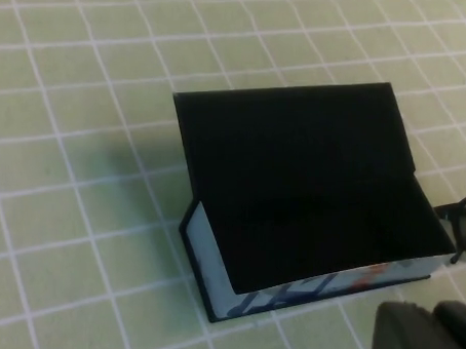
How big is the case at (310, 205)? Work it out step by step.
Real size ≈ 13.5 cm
Edge pixels: (286, 87), (329, 296)
Size in the image = √((329 - 286)² + (296 - 87)²) = 213 px
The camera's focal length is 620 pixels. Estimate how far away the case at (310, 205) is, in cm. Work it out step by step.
Depth = focal length · real size / size in the image = 620 · 13.5 / 213 = 39.3 cm
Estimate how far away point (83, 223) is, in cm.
38.0
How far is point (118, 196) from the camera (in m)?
0.396
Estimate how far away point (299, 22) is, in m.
0.534
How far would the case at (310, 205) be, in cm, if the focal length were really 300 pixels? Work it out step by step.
Depth = focal length · real size / size in the image = 300 · 13.5 / 213 = 19.0 cm
